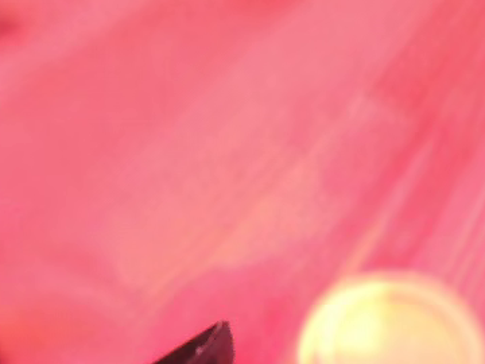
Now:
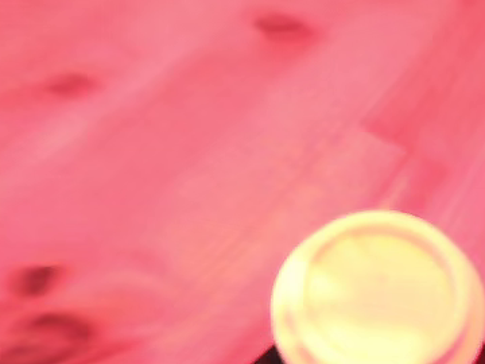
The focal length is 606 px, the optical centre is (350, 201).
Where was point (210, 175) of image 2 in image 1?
[173, 150]
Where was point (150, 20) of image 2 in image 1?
out of view
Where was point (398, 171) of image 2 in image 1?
[413, 148]
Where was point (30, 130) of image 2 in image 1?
out of view
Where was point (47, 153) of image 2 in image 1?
out of view
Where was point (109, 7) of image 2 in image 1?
out of view
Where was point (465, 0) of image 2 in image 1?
out of view
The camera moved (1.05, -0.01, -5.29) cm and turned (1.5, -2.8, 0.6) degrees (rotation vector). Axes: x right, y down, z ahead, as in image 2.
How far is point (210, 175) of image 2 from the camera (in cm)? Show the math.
In image 1: (173, 150)
Lens distortion: small
Corrected for the turn = (173, 150) rotated by (-1.5, 2.8, -0.6) degrees = (205, 168)
Parallax in y = 168 - 175 = -7 px, too small to triangulate
Estimated depth ≈ 24.0 cm
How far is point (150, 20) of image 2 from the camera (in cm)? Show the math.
In image 1: out of view, so can't triangulate
Estimated depth ≈ 30.3 cm
